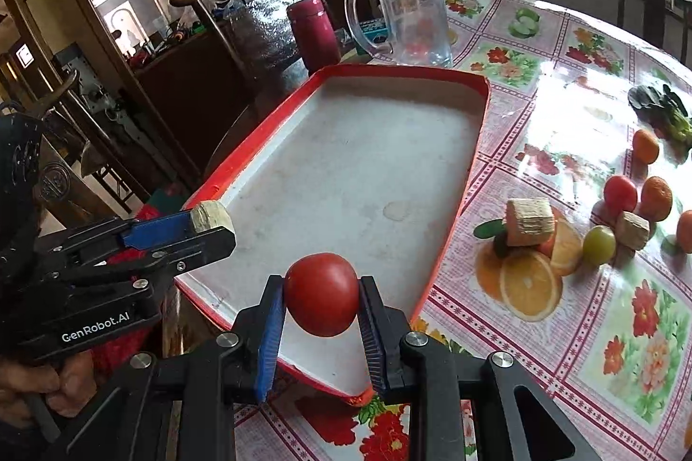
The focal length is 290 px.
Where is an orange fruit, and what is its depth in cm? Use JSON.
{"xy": [529, 285], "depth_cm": 14.2}
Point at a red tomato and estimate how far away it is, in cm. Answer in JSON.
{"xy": [320, 288], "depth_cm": 10.3}
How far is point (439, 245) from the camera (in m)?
0.176
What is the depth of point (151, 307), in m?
0.101
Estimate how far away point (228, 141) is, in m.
0.428
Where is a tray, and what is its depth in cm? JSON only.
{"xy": [357, 167], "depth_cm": 25.1}
